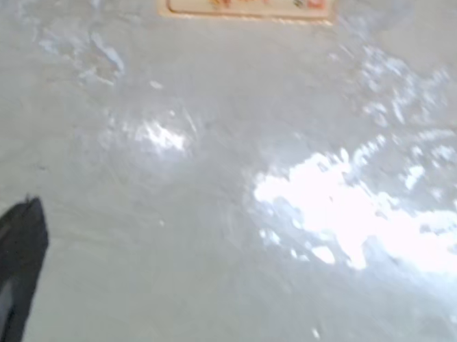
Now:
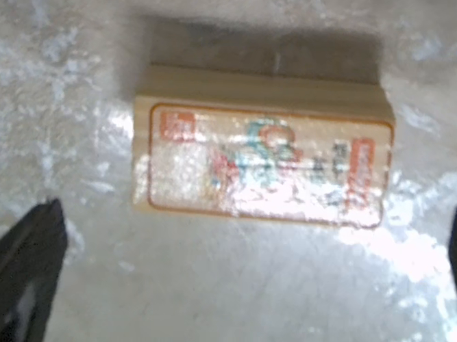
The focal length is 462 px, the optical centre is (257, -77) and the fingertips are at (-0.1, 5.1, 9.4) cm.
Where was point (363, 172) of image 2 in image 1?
out of view
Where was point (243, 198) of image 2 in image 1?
[234, 1]
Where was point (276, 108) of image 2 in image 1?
out of view
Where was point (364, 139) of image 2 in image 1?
out of view
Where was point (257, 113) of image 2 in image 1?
out of view
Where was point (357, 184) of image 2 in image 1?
out of view
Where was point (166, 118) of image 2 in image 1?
out of view
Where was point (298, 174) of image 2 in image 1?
out of view
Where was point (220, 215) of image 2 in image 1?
[219, 15]
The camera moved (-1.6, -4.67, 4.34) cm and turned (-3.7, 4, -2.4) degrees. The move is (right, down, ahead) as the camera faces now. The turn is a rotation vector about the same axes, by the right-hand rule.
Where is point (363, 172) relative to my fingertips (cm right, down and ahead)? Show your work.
In image 1: out of view, so can't triangulate
Estimated depth ≈ 10.7 cm
Right of the camera ≈ 2.5 cm
Down from the camera ≈ 5.4 cm
Offset = (right, down, depth) - fingertips = (2.5, 5.4, 10.7) - (-0.1, 5.1, 9.4) = (2.6, 0.3, 1.3) cm
Between the fingers? maybe
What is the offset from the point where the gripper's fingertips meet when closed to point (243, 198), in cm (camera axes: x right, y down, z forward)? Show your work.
In image 1: (234, 1)
Lens distortion: small
Without the rotation = (234, 1) rotated by (3.7, -4, 2.4) degrees = (199, -31)
Shift in y = -31 - 198 = -229 px
Pixels from centre = -31 - (-77) = 46 px
Depth = (focal length · move down - pixels from centre · move ahead) / shift = (462 · (-4.67) - 46 · 4.34) / (-229) = (-2157.54 - 199.64) / (-229) = -2357.18 / (-229) = 10.3 cm
Right of the camera ≈ -0.3 cm
Down from the camera ≈ 5.8 cm
Offset = (right, down, depth) - fingertips = (-0.3, 5.8, 10.3) - (-0.1, 5.1, 9.4) = (-0.2, 0.7, 0.9) cm
Between the fingers? maybe
